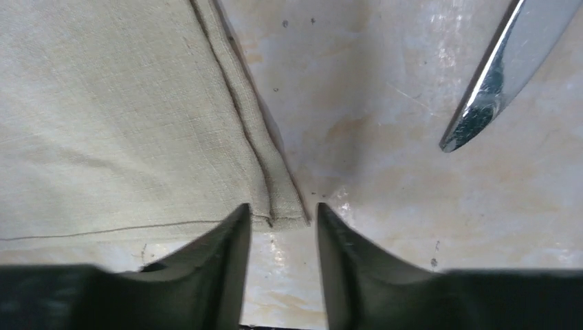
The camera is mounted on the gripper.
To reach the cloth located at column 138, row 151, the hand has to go left.
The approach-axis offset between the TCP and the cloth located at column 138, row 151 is 2.8 centimetres.
